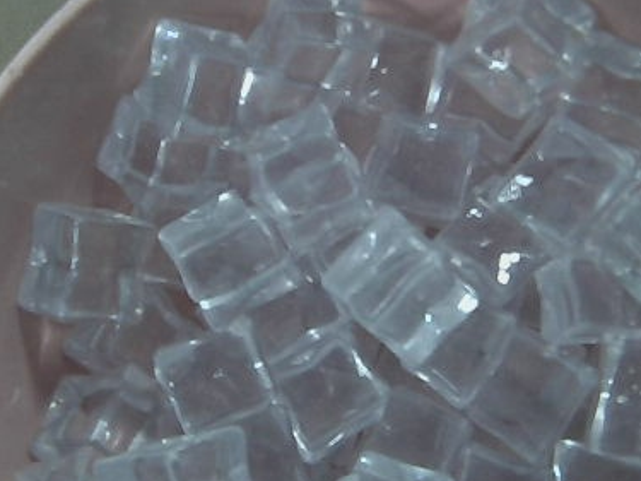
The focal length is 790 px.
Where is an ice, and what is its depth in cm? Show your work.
Pixel: (86, 247)
Edge pixels: (74, 320), (97, 209)
Size in pixels = sqrt((97 - 74)^2 + (320 - 209)^2) = 113 px
Actual size ≈ 2.4 cm
Depth = focal length * actual size / size in pixels = 790 * 2.4 / 113 = 16.8 cm
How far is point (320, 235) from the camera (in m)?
0.175
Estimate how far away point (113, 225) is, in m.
0.172
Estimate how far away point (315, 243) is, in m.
0.175
